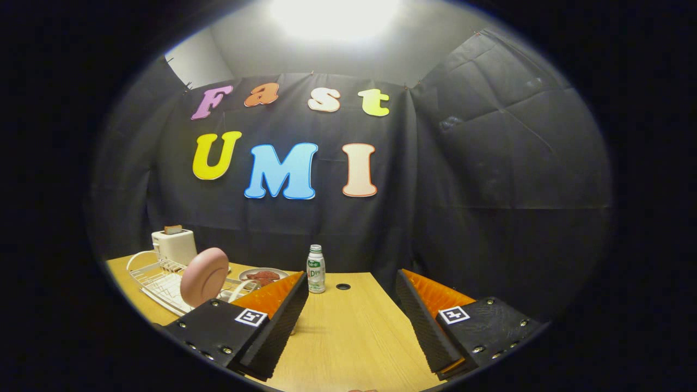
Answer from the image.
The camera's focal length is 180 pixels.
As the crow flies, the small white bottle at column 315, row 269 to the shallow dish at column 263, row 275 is 25.0 cm.
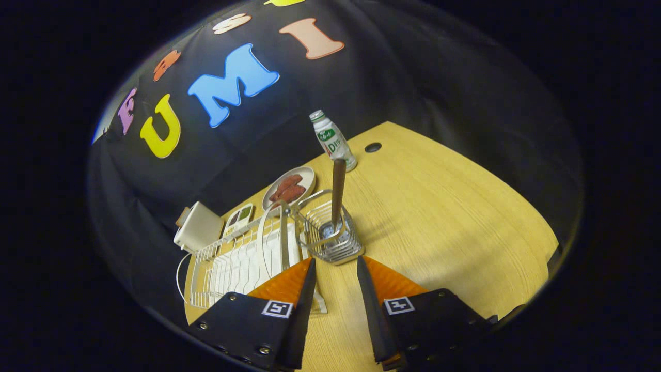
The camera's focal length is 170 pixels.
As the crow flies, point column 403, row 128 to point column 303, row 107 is 37.3 cm.
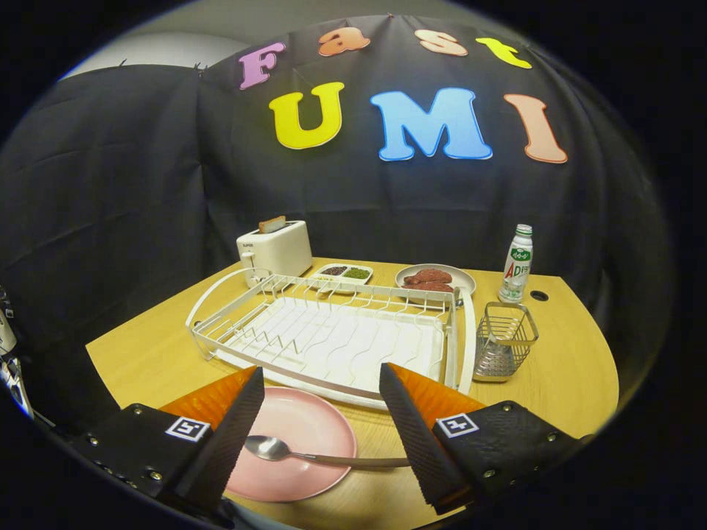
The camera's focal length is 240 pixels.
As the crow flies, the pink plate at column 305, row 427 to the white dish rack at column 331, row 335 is 21.0 cm.
